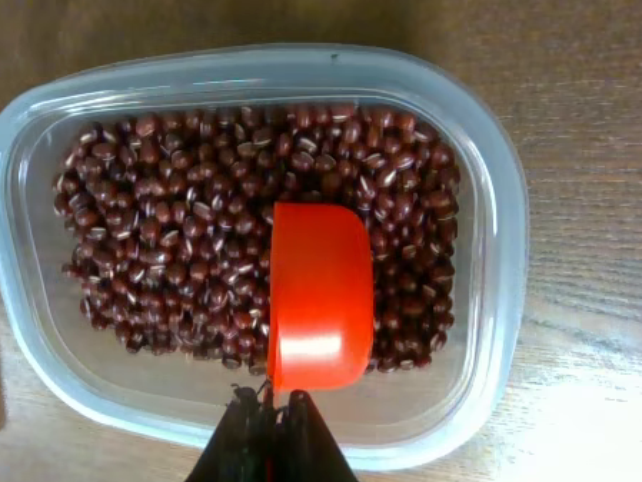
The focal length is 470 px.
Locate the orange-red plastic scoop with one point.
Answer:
[319, 295]

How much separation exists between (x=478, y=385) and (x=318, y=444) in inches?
2.68

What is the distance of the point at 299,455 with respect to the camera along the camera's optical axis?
66 millimetres

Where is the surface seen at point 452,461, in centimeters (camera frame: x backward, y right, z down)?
(-21.7, 6.0, 10.1)

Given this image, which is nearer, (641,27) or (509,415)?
(641,27)

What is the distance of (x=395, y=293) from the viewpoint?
15.3cm

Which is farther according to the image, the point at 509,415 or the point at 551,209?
the point at 509,415

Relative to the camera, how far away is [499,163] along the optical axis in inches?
4.16

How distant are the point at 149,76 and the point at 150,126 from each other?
29 mm

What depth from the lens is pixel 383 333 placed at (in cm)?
15.8

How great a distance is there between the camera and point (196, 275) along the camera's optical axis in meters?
0.153

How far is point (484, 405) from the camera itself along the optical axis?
0.409 feet

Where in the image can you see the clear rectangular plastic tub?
(15,143)

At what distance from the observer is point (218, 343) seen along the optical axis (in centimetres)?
16.7

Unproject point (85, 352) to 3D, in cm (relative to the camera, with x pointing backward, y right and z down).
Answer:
(-16.5, -8.8, 4.1)

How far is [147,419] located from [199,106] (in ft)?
0.345

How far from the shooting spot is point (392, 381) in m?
0.159

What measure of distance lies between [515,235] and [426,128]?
0.041 meters

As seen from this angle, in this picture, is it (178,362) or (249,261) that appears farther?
(178,362)
